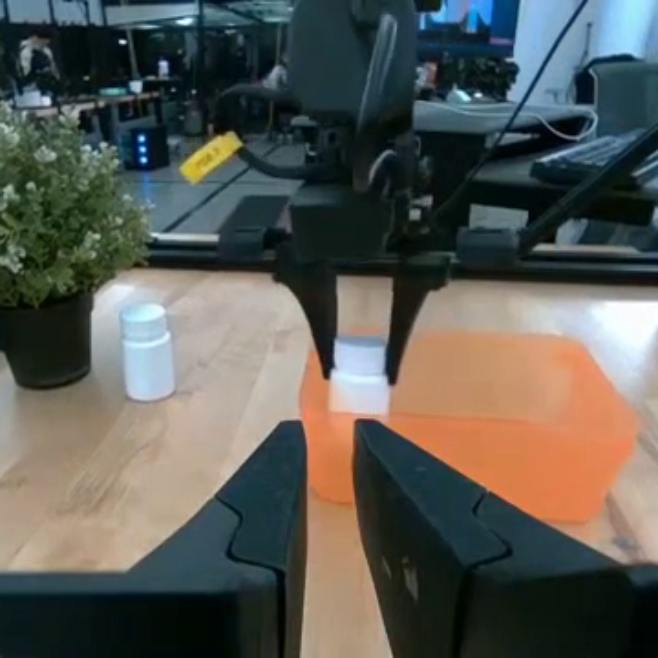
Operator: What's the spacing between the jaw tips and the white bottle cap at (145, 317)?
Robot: 35 centimetres.
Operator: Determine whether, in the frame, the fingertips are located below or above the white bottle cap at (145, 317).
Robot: Below.
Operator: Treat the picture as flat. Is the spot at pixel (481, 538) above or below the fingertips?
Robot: Below.
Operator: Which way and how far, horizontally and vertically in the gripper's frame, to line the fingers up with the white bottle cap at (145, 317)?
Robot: Left 10 centimetres, down 8 centimetres.
